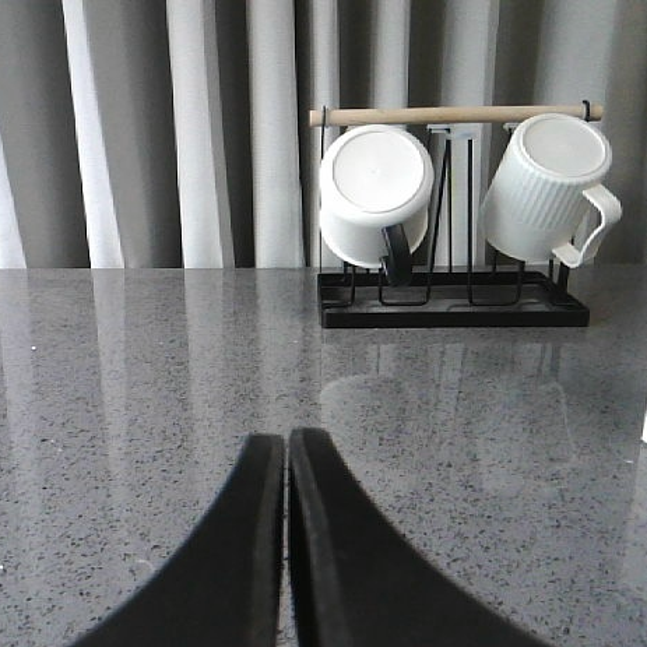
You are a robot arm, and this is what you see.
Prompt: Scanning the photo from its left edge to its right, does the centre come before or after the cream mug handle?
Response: Before.

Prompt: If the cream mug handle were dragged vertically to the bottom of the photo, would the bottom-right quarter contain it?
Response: Yes.

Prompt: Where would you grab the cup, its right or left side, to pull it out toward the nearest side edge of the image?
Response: Right.

